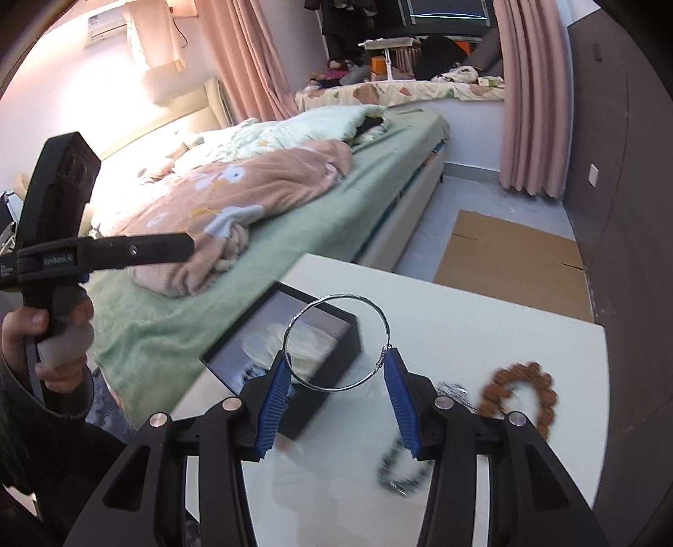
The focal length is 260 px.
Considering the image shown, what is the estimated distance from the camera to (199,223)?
1.361 ft

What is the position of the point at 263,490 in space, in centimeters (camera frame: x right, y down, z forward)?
(-6.5, 18.1, 17.2)

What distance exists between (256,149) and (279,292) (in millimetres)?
835

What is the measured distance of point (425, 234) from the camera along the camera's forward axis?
3.677 feet

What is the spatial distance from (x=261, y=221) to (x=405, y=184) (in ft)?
1.82

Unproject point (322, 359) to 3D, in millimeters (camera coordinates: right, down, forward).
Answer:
(-11, 57, 201)

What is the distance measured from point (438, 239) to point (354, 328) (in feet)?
3.26

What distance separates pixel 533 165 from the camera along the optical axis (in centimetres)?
101.6

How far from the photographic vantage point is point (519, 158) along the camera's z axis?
1042 mm

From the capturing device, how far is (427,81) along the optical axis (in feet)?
3.87

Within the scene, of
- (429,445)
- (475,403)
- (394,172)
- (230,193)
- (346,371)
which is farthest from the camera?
(394,172)

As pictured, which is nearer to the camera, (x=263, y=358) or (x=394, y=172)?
(x=263, y=358)

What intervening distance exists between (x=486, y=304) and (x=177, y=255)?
307mm

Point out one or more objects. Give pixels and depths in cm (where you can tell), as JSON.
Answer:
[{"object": "thin silver bangle", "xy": [337, 297]}, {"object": "white table", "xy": [484, 328], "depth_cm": 24.7}, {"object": "brown bead bracelet", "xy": [522, 391]}, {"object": "box", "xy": [303, 421], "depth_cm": 20.5}, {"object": "silver chain", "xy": [458, 394]}]

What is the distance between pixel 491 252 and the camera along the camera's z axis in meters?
0.95

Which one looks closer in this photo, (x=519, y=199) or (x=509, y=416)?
(x=509, y=416)

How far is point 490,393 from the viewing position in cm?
18.6

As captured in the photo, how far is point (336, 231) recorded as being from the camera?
1.587 ft
